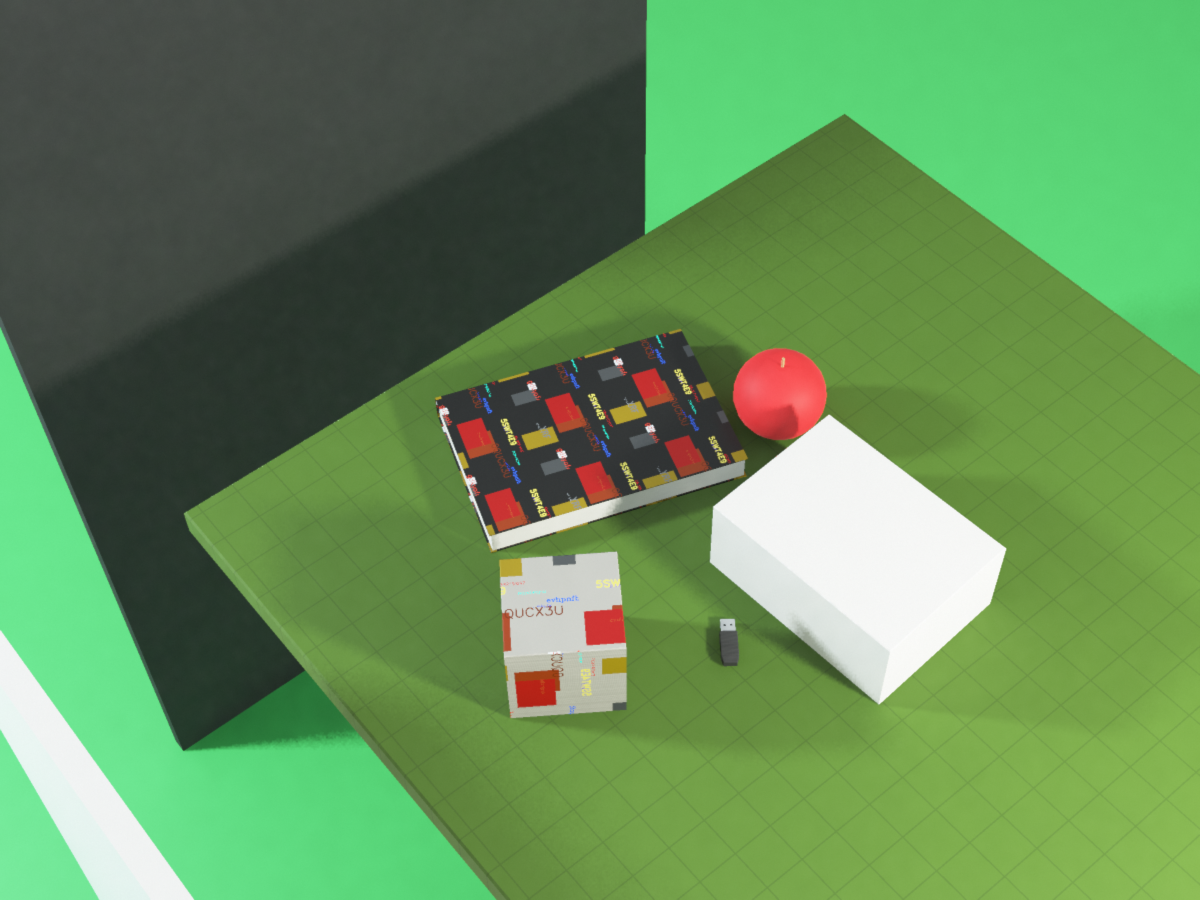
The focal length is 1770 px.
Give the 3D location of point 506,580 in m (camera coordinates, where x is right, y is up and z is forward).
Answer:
(-0.072, -0.100, 1.360)

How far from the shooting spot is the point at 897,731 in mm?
1381

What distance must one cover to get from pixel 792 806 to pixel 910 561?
21.1 cm

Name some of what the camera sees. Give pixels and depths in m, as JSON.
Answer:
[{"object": "plug", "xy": [728, 642], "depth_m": 1.424}]

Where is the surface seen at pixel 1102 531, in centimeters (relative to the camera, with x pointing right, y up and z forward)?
(42.4, -6.9, 149.4)

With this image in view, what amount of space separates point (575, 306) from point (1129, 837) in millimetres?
685

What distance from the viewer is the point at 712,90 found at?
3175mm

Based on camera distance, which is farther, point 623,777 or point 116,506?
point 116,506

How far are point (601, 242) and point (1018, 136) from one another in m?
1.131

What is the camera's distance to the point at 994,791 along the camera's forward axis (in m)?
1.348

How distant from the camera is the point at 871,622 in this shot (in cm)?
134.8

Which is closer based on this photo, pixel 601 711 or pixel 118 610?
pixel 601 711

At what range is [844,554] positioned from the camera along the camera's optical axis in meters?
1.386

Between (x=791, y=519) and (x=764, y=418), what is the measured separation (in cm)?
13.4

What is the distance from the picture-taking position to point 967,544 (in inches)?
54.74

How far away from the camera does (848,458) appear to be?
144.4cm

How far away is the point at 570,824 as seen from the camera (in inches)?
52.62

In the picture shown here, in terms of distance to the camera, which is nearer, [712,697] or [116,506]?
[712,697]
